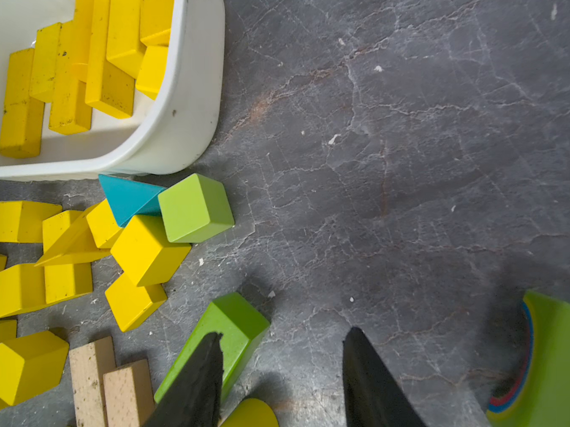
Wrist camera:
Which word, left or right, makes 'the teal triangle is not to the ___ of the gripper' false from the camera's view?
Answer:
left
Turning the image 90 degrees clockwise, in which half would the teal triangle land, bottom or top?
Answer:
top
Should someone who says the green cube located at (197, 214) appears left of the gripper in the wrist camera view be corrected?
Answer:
no
